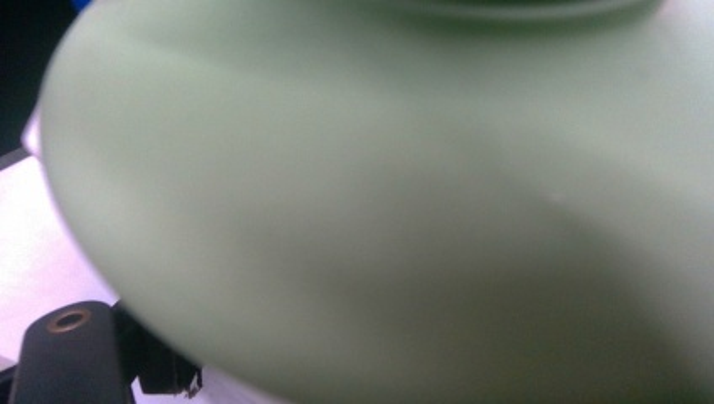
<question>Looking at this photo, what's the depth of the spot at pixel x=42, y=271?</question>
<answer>29.0 centimetres</answer>
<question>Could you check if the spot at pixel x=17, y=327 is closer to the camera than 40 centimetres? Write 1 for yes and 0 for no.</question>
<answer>1</answer>
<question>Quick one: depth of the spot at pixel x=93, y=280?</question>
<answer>28.8 centimetres</answer>
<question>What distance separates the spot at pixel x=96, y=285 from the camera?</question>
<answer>28.6 centimetres</answer>
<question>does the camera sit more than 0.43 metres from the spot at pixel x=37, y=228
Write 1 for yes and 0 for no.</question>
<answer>0</answer>
